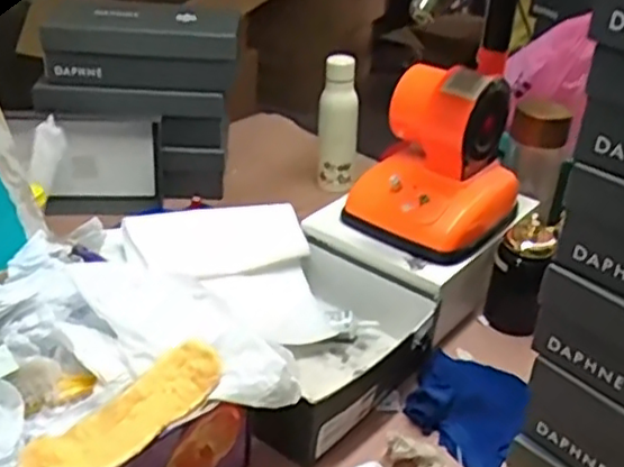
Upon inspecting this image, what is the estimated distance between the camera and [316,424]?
778mm

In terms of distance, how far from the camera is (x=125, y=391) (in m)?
0.700

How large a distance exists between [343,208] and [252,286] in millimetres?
160

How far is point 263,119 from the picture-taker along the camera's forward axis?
4.814 ft

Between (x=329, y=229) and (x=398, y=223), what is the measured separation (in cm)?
9.5

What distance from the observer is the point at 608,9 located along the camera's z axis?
52.1 cm

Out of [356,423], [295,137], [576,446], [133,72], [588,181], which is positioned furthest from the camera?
[295,137]

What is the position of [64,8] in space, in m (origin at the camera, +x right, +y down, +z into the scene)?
(-0.378, -0.345, 1.165)

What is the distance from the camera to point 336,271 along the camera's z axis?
100.8 centimetres

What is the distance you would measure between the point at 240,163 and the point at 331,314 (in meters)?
0.622

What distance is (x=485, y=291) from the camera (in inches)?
39.52

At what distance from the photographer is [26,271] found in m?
0.820

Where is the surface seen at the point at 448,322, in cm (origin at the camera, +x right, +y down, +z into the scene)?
(18.6, 12.2, 104.9)

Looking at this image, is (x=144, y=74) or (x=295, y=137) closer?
(x=144, y=74)

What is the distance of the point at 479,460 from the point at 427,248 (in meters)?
0.263

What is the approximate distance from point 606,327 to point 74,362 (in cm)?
48.2

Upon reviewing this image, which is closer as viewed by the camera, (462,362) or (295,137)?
(462,362)

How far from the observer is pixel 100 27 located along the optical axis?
3.779ft

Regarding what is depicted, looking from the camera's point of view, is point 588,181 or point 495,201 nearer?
point 588,181

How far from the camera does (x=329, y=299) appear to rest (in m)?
1.040

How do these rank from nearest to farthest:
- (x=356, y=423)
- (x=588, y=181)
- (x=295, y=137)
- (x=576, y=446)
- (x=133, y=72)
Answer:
(x=588, y=181), (x=576, y=446), (x=356, y=423), (x=133, y=72), (x=295, y=137)

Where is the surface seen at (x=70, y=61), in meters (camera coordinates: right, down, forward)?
(-0.365, -0.261, 1.150)

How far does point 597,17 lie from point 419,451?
0.479 metres
